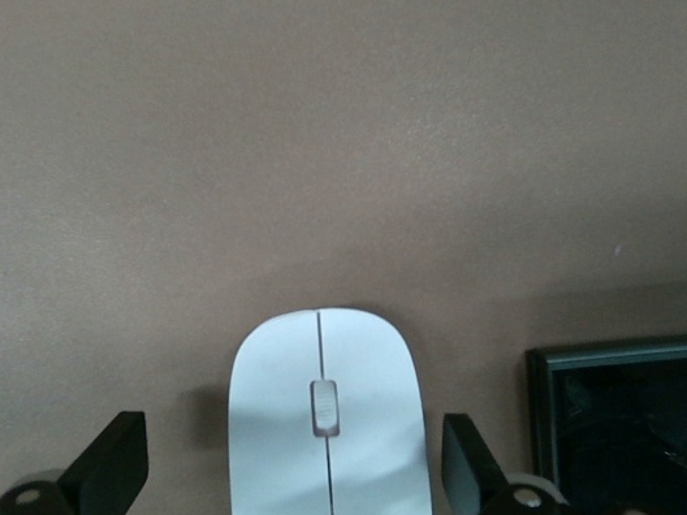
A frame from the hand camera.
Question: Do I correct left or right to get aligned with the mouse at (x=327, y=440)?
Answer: right

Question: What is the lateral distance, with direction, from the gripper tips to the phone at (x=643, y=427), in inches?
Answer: 4.2 right

